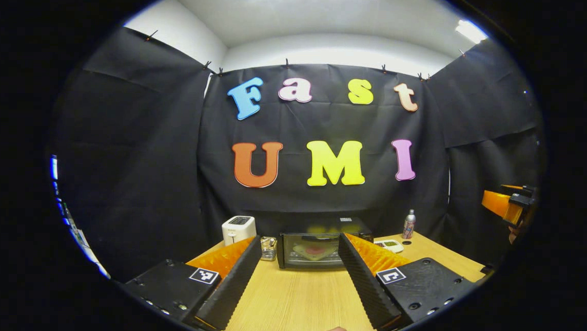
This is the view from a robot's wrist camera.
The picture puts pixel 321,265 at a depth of 491 mm.
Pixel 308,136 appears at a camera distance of 953 mm.
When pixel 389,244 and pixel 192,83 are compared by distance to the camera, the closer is pixel 389,244.
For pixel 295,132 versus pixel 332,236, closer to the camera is pixel 332,236.
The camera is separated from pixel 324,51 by 1081 mm.
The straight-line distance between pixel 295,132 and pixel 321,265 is 796 mm.
